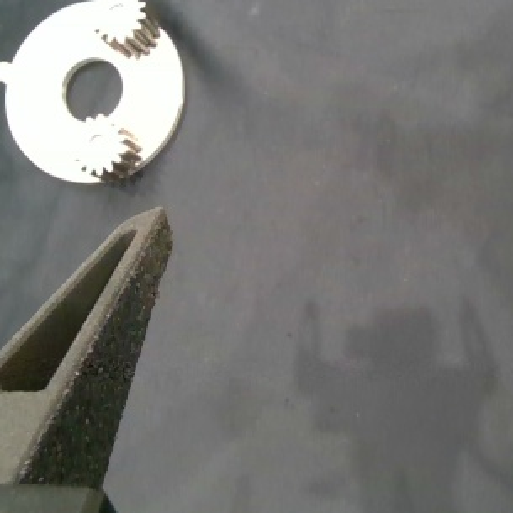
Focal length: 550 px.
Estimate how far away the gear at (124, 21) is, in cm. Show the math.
Real size ≈ 3.6 cm
Edge pixels: (100, 35), (145, 11)
Apparent size = √((145 − 100)² + (35 − 11)²) = 51 px
Depth = focal length × real size / apparent size = 550 × 3.6 / 51 = 38.8 cm
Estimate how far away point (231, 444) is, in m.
0.38
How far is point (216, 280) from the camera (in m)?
0.39
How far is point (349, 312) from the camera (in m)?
0.38
